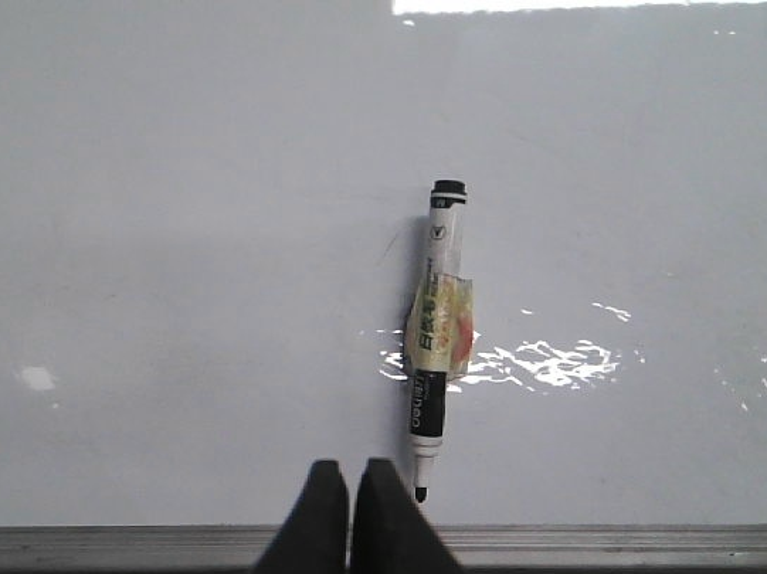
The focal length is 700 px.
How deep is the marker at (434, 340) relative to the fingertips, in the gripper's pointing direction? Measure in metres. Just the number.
0.167
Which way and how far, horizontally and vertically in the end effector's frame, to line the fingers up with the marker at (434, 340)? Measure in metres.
right: 0.037; down: 0.040
